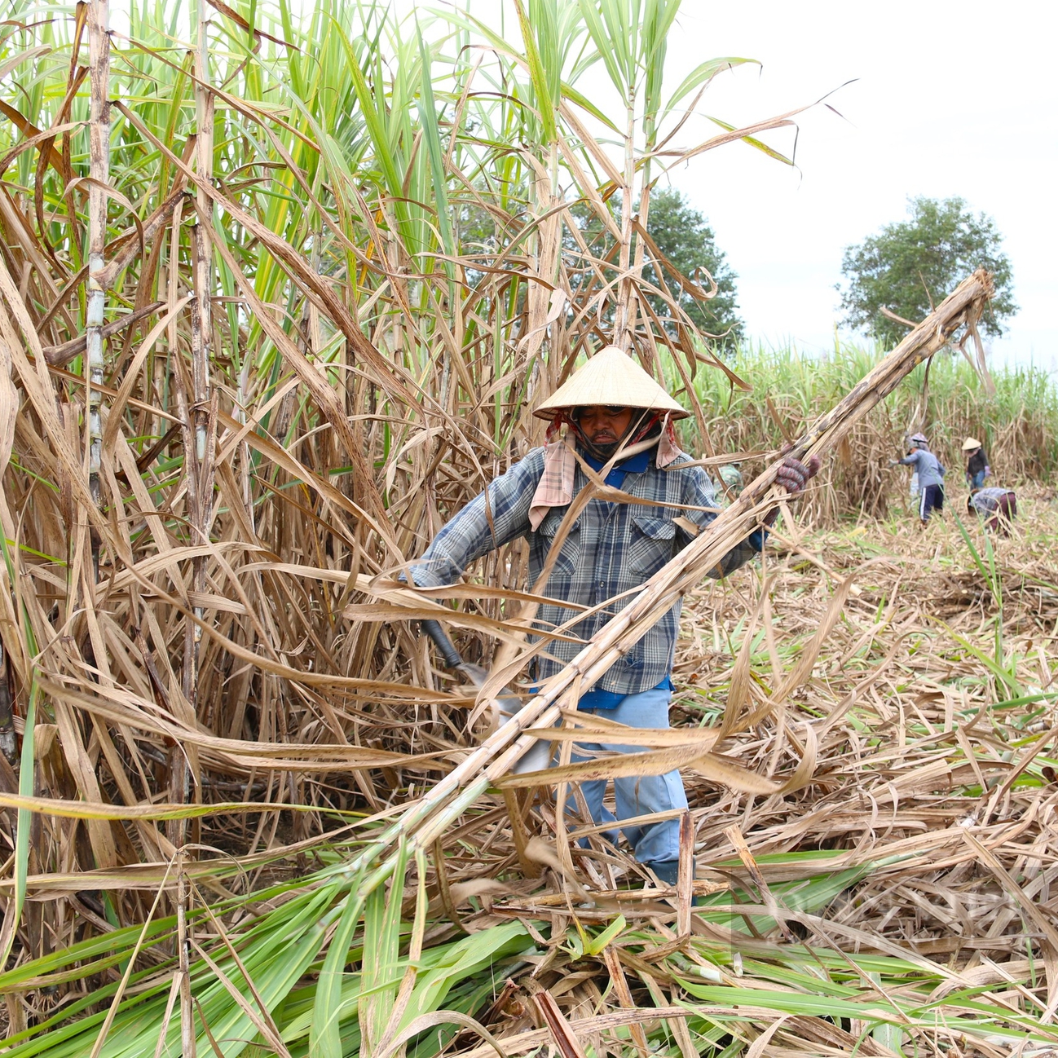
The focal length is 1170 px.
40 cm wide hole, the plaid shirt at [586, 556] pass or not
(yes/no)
no
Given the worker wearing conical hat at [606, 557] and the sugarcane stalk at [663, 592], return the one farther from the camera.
the worker wearing conical hat
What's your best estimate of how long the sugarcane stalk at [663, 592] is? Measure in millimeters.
around 2060 mm
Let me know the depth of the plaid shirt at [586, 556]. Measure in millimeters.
around 3703 mm
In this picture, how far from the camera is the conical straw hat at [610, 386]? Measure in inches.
around 132.4 in
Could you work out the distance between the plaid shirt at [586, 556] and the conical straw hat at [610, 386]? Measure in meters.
around 0.607 m
